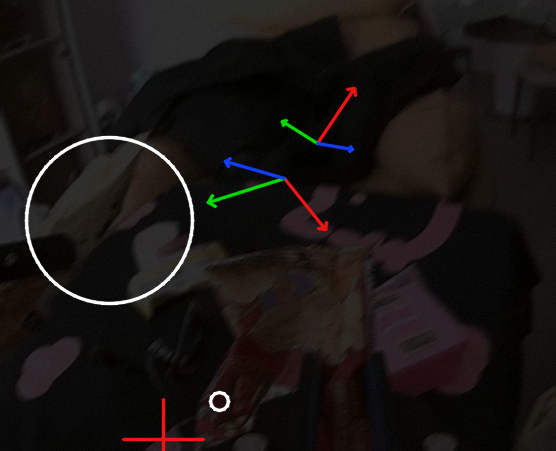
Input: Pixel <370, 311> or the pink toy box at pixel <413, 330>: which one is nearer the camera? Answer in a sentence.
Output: The closer one is pixel <370, 311>.
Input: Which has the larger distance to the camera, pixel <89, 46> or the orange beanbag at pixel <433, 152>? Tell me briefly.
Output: Pixel <89, 46>, by depth.
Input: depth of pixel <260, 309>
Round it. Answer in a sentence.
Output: It's roughly 5 inches from the lens.
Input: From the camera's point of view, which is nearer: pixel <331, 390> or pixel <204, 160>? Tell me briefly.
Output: pixel <331, 390>
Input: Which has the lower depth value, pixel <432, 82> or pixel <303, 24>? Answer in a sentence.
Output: Pretty sure it's pixel <432, 82>.
